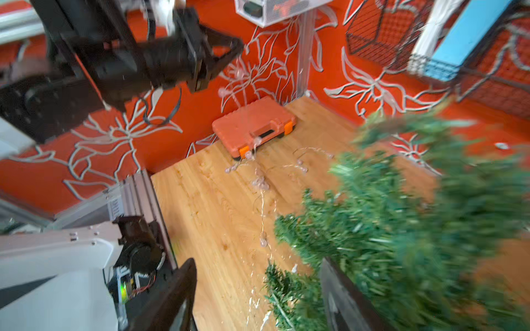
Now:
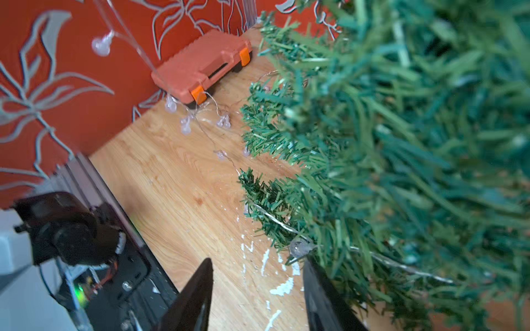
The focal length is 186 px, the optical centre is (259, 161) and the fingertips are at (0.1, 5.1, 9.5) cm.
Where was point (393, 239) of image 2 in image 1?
out of view
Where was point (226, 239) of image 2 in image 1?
[239, 289]
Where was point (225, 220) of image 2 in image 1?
[242, 271]
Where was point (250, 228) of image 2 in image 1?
[259, 286]
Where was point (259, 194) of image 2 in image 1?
[276, 285]
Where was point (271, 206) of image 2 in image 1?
[282, 298]
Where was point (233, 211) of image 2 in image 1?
[249, 266]
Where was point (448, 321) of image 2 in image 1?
out of view
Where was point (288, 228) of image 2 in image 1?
[289, 321]
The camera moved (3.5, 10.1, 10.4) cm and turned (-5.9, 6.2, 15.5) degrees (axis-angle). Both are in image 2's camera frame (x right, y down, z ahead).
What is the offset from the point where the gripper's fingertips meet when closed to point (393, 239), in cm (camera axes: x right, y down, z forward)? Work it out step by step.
In image 1: out of view, so can't triangulate
Depth by eye ≈ 7.8 cm
Right of the camera ≈ 5.6 cm
Down from the camera ≈ 3.0 cm
Offset = (right, down, depth) - fingertips = (5.6, 3.0, 7.8) - (0.1, 5.1, 9.5) = (5.5, -2.1, -1.7) cm
Between the fingers? no
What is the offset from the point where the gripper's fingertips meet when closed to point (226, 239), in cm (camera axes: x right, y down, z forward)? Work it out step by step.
In image 1: (239, 289)
Lens distortion: small, but non-square pixels can throw off triangulation
Depth by eye ≈ 33.4 cm
Right of the camera ≈ -5.9 cm
Down from the camera ≈ 13.1 cm
Offset = (right, down, depth) - fingertips = (-5.9, 13.1, 33.4) - (0.1, 5.1, 9.5) = (-6.0, 8.0, 23.9) cm
Between the fingers? no
